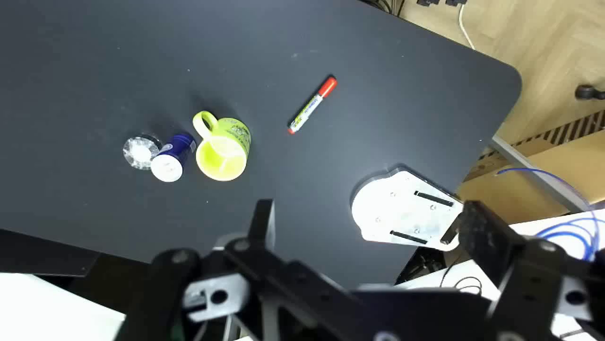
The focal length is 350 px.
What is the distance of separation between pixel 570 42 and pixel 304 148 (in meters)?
1.50

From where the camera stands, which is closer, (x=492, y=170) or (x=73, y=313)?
(x=73, y=313)

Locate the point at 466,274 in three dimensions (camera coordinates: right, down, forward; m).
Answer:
(0.425, 0.268, 0.911)

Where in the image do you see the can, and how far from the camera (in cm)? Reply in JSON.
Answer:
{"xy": [176, 153], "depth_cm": 60.5}

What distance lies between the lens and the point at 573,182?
1.12 metres

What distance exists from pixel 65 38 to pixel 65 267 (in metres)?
0.72

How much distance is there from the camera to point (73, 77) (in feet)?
2.05

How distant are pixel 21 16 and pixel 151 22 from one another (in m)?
0.21

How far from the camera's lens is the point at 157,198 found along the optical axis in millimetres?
753

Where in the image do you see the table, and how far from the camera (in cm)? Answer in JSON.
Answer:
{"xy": [401, 103], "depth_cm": 67.1}

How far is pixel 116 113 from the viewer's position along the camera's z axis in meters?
0.66

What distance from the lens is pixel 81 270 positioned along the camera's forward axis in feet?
3.34

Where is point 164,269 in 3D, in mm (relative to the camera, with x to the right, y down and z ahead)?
(-41, 28, 101)

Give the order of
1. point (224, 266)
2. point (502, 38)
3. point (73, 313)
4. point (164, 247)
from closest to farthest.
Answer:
point (224, 266), point (164, 247), point (73, 313), point (502, 38)

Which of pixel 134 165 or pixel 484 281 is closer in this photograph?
pixel 134 165

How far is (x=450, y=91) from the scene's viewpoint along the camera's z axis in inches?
26.12

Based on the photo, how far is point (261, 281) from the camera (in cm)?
9.4

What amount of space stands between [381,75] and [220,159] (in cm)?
33.9

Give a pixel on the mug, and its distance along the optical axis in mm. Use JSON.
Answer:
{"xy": [224, 146], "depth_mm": 654}

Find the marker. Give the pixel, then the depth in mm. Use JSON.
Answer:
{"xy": [310, 107], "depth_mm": 652}

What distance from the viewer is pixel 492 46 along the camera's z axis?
152.3 cm
